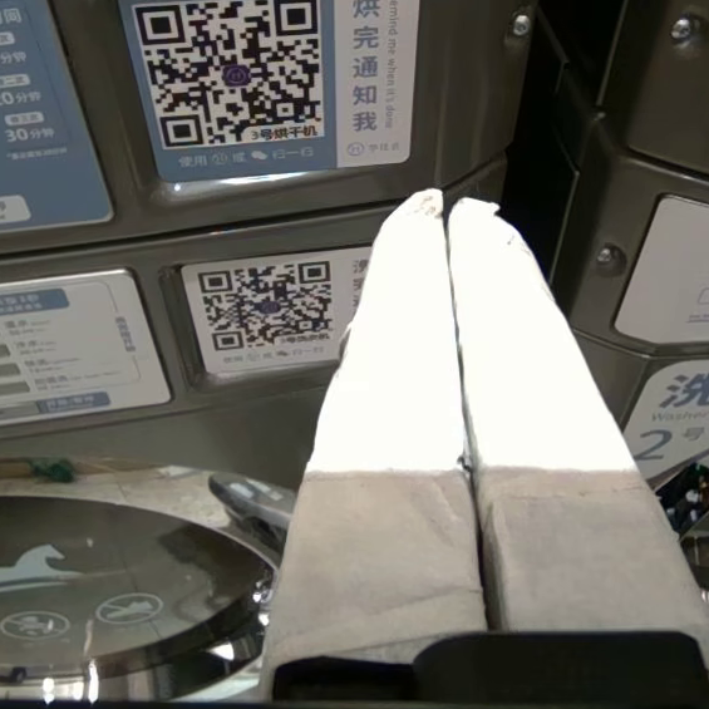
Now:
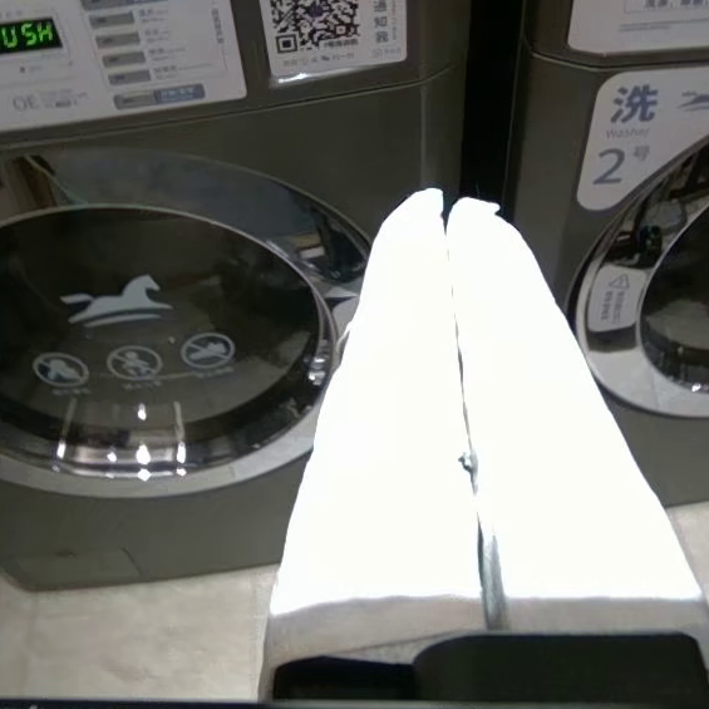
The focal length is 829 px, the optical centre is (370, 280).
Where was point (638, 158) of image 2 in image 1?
[688, 438]
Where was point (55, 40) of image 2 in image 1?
out of view
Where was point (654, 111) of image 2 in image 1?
out of view
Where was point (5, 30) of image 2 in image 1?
out of view
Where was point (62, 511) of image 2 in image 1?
out of view
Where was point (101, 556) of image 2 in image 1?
out of view
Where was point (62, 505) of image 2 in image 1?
out of view
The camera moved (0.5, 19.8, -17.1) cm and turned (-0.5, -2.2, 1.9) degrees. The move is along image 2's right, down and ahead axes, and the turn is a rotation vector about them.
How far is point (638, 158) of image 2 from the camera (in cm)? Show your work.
Same point in image 1: (688, 438)
Lens distortion: small
Corrected for the turn = (688, 438) rotated by (0.5, 2.2, -1.9) degrees = (730, 422)
Shift in y = 422 - 158 = 264 px
Pixels from centre = 422 - 280 = 142 px
Depth = (focal length * move down - pixels from centre * move ahead) / shift = (829 * 19.8 - 142 * (-17.1)) / 264 = (16414.2 - (-2428.2)) / 264 = 18842.4 / 264 = 71.4 cm
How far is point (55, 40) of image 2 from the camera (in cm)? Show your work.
Same point in image 1: out of view, so can't triangulate
Depth by eye ≈ 54.9 cm
